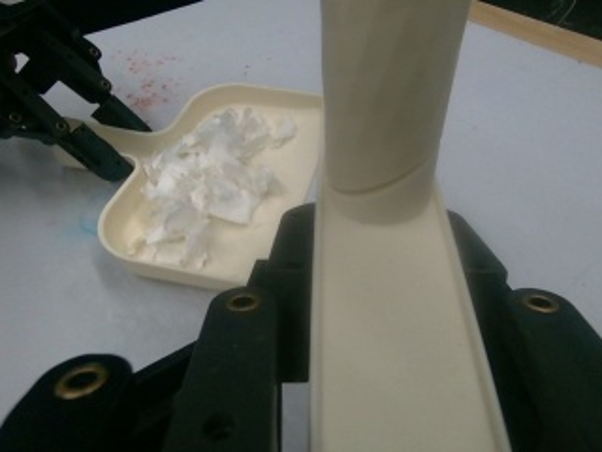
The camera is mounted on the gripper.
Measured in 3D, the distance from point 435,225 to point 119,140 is 246 millimetres.
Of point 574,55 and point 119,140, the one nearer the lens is point 119,140.
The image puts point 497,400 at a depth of 59 millimetres.
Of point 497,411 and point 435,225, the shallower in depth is point 497,411.
